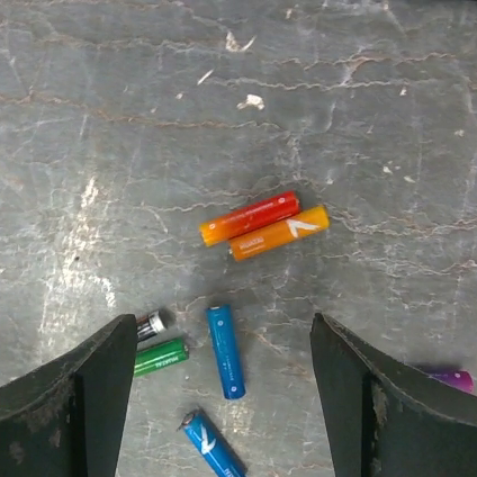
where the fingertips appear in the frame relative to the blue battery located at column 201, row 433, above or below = above
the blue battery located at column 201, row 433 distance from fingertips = 7.5 cm
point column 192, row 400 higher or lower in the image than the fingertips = lower
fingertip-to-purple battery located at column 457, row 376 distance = 11.9 cm
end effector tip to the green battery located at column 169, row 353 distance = 5.2 cm
